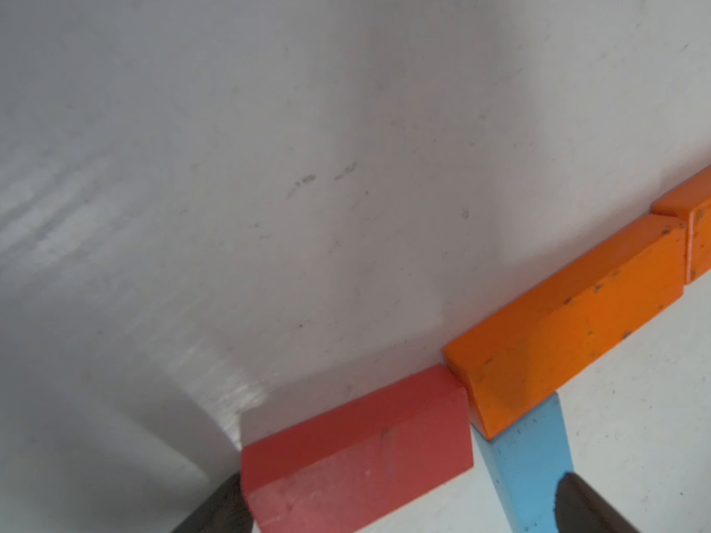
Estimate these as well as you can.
The approach-axis offset between the TCP and the blue block located at (527, 456) is 0.02 metres.
With respect to the gripper tips, the lateral displacement of the blue block located at (527, 456) is 0.05 metres to the right.
